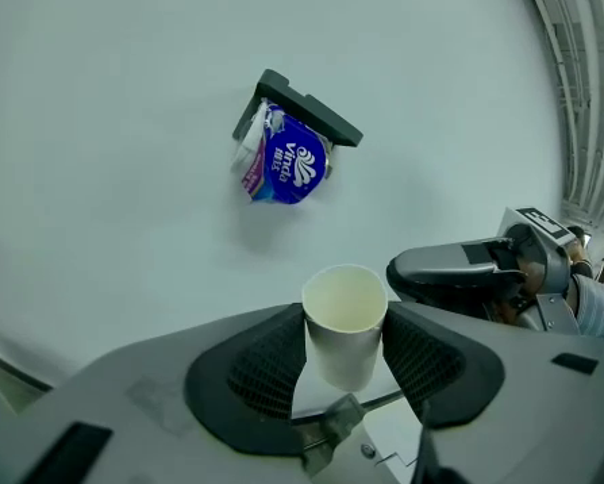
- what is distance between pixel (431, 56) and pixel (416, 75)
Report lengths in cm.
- Close to 8.5 centimeters.
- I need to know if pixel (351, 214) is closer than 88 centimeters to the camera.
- yes
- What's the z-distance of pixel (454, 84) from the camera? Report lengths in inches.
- Depth: 13.8 inches.
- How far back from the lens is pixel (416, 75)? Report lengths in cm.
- I'd say 32.0 centimeters.
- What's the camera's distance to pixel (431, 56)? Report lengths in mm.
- Roughly 302 millimeters.
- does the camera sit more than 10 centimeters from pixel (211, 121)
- yes
